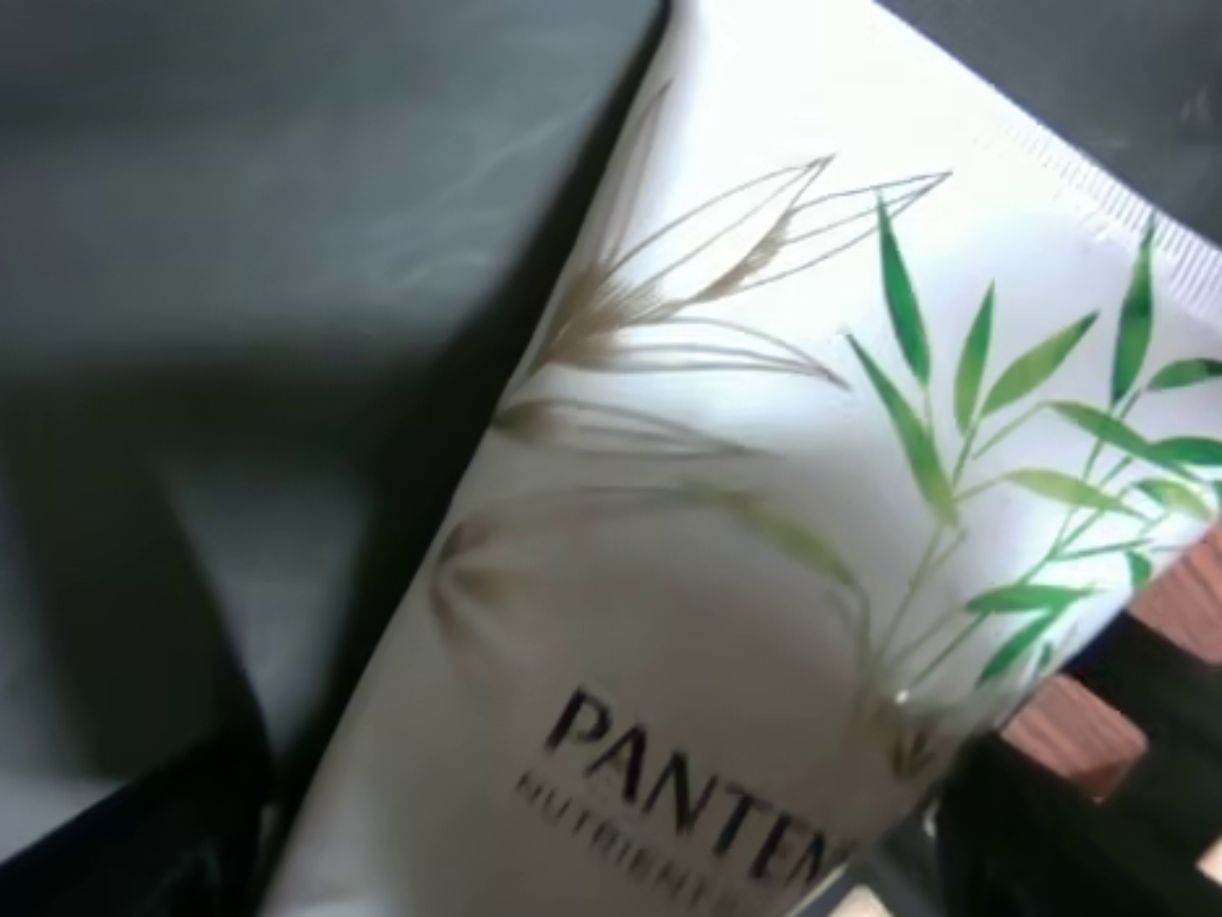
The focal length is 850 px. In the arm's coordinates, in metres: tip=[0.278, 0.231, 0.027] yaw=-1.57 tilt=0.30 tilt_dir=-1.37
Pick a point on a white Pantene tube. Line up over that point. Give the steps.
White Pantene tube: pixel (789, 547)
Where the gripper would land: (572, 773)
Error right in the picture ≈ 0.018 m
Error up in the picture ≈ 0.032 m
Picture right, in the arm's axes = (cos(yaw), sin(yaw)) = (cos(-1.57), sin(-1.57)) = (0.001, -1.000)
Picture up, in the arm's axes = (-sin(yaw), cos(yaw)) = (1.000, 0.001)
Move = error right × picture right + error up × picture up = 0.018 × (0.001, -1.000) + 0.032 × (1.000, 0.001) = (0.032, -0.018) m
Goal = tip + move = (0.278, 0.231) + (0.032, -0.018) = (0.310, 0.213) m
Length of the move = √(0.032² + (-0.018)²) = 0.037 m
Lined up before moving (within 0.02 m)? 0.037 ≥ 0.02, so no
